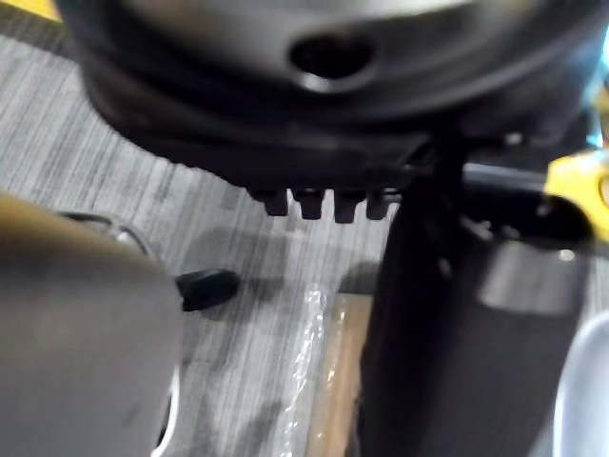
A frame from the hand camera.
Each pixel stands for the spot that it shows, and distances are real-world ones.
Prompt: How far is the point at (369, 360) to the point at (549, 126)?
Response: Close to 0.058 meters.

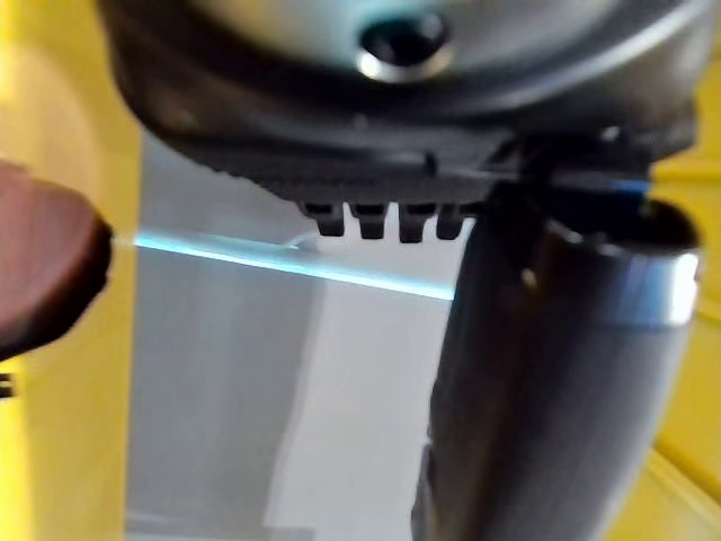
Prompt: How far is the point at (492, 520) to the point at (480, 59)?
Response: Close to 0.075 meters.

